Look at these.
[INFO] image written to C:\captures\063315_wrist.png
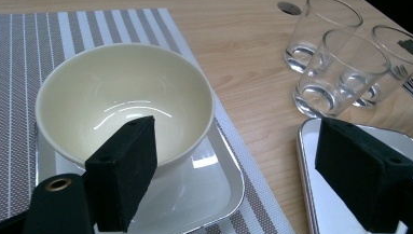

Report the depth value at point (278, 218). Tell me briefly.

8.0 inches, roughly.

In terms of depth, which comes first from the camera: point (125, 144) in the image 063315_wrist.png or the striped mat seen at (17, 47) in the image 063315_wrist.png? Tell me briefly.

Looks like point (125, 144) in the image 063315_wrist.png.

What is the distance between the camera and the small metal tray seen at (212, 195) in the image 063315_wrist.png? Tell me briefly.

Looks like 8.1 inches.

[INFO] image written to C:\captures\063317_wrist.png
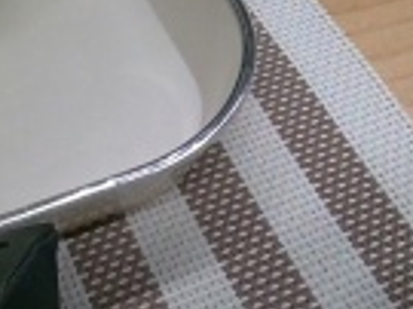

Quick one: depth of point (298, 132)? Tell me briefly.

It's 5.2 inches away.

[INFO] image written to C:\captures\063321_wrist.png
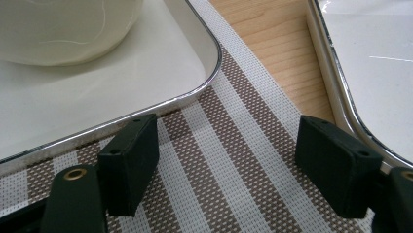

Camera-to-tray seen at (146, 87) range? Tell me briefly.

Roughly 4.9 inches.

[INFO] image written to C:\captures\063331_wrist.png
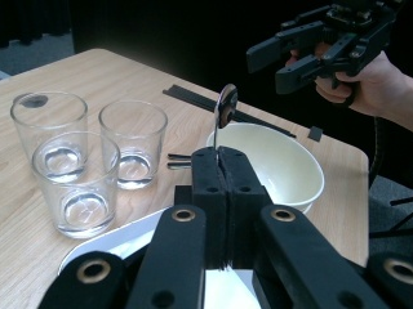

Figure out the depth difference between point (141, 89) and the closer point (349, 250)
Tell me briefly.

Point (141, 89) is farther by 7.3 inches.

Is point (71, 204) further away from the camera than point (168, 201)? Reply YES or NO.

NO

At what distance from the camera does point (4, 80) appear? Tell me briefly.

About 17.6 inches from the camera.

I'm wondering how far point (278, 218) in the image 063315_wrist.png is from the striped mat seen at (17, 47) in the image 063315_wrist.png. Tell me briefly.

My estimate is 13.1 inches.

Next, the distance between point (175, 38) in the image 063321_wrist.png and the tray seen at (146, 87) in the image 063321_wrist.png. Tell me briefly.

I get 1.8 inches.

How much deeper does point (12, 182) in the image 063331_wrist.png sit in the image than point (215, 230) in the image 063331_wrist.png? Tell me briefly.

Estimated 8.6 inches.

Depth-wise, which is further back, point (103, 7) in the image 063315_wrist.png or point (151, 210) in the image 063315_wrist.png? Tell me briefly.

Probably point (103, 7) in the image 063315_wrist.png.

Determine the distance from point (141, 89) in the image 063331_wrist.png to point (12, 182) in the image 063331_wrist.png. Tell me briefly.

Roughly 11.0 inches.

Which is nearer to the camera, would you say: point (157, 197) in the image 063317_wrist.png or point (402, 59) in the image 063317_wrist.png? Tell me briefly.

The nearer one is point (157, 197) in the image 063317_wrist.png.

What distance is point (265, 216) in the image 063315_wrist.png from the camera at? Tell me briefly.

Roughly 8.0 inches from the viewpoint.

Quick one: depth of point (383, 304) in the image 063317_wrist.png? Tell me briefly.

Somewhere near 4.3 inches.

